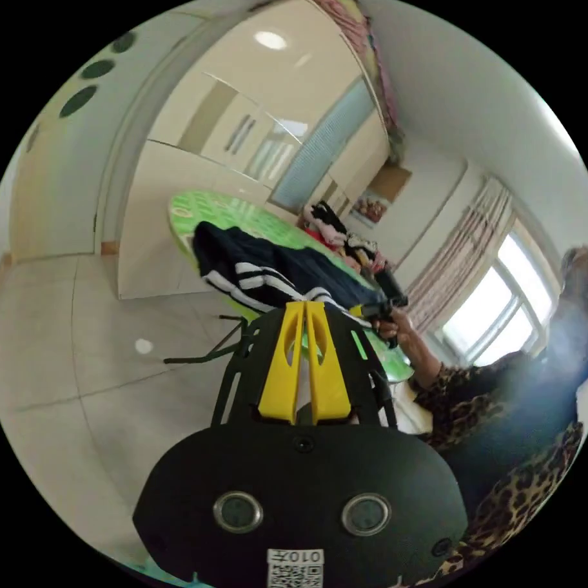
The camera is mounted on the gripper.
The z-distance from the camera to the spot at (399, 218) is 8.2 feet.
Seen from the camera, the spot at (316, 178) lies at a depth of 5.5 feet.
The vector from the spot at (316, 178) to the spot at (362, 205) has a length of 4.7 feet.
Between the spot at (432, 342) and the spot at (192, 338), the one closer to the camera is the spot at (192, 338).
The direct distance between the spot at (192, 338) and the spot at (399, 218) works out to 10.4 feet.
